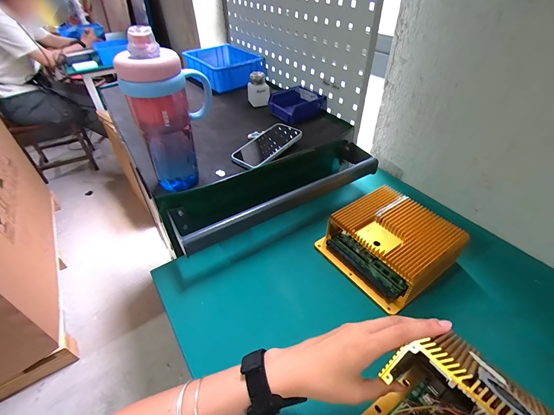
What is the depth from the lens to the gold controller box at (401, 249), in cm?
52.4
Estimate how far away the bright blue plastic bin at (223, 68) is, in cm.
96.8
